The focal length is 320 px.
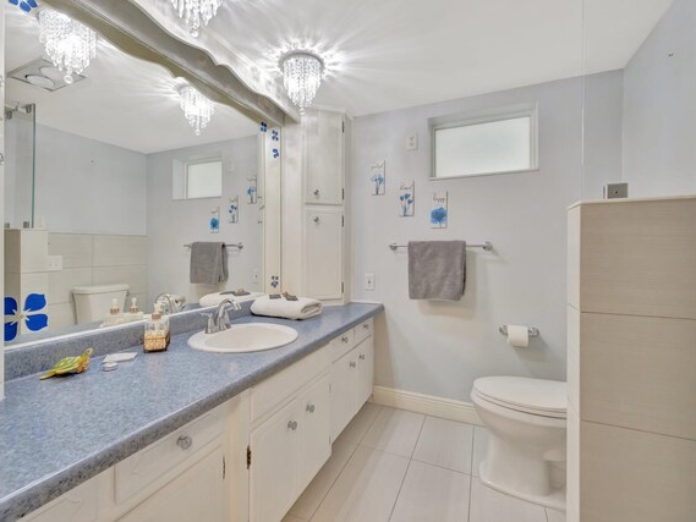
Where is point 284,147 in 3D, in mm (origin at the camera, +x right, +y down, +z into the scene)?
(-452, -802, 2244)

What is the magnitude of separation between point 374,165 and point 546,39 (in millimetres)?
1165

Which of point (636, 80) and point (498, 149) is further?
point (498, 149)

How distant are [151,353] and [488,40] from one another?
2.09 metres

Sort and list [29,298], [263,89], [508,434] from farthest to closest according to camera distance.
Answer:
[263,89] > [508,434] > [29,298]

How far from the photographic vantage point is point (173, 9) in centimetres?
135

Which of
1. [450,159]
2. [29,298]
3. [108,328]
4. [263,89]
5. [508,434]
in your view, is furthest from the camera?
[450,159]

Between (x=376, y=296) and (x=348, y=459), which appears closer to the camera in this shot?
(x=348, y=459)

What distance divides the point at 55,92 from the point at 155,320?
87cm

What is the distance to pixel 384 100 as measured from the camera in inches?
87.4

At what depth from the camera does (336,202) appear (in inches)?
91.4

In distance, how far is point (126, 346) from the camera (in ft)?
4.04

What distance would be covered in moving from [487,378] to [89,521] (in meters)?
1.83

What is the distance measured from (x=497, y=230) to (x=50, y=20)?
7.58ft

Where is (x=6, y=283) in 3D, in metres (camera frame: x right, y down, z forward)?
(-1.03, 0.07, 0.93)

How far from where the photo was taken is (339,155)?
7.64 ft

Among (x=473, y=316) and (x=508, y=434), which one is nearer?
(x=508, y=434)

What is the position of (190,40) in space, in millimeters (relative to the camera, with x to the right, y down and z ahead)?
(-707, -984, 1407)

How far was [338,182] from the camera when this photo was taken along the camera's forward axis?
2.33 meters

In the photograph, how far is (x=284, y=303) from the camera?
1.87 m

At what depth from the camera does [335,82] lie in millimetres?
1968

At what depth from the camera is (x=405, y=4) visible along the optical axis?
1.38 m

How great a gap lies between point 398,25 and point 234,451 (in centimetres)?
186
